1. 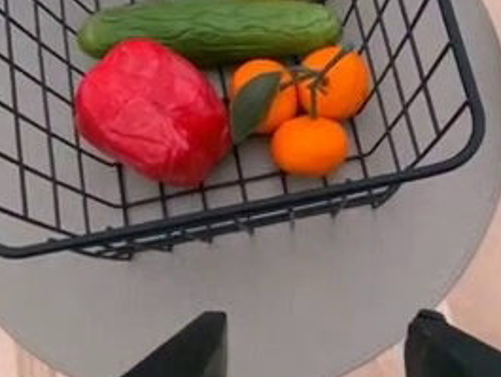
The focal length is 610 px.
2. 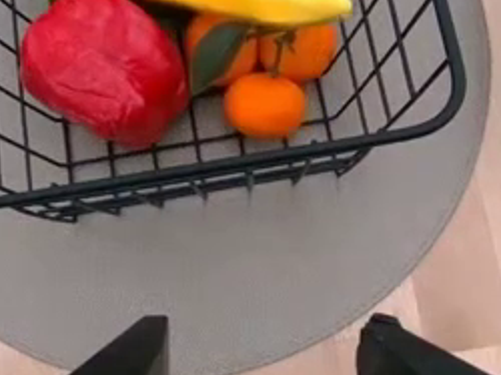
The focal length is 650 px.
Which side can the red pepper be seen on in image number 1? Left
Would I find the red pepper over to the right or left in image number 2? Left
